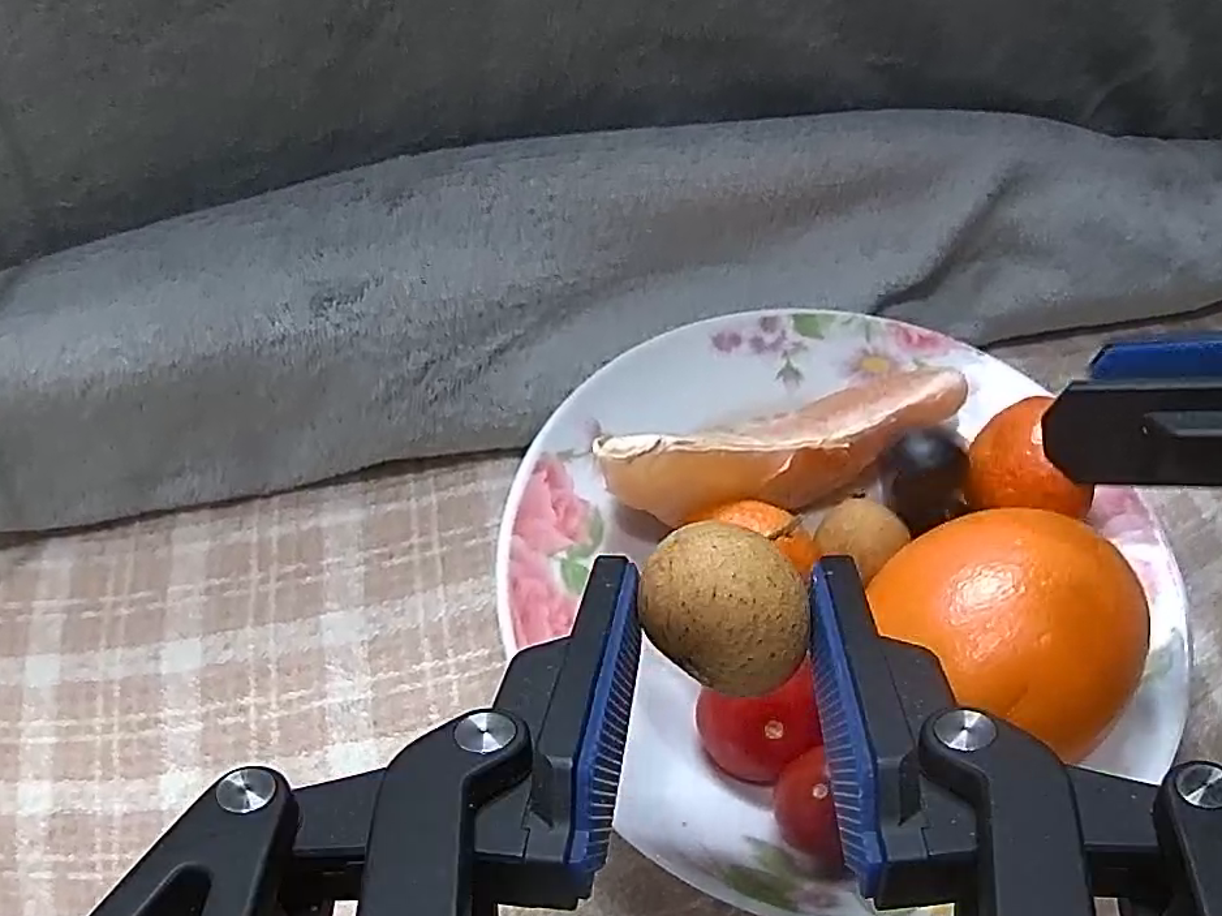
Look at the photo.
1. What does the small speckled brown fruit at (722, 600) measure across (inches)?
1.1
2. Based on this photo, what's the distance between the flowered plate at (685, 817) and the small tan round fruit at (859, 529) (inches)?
3.2
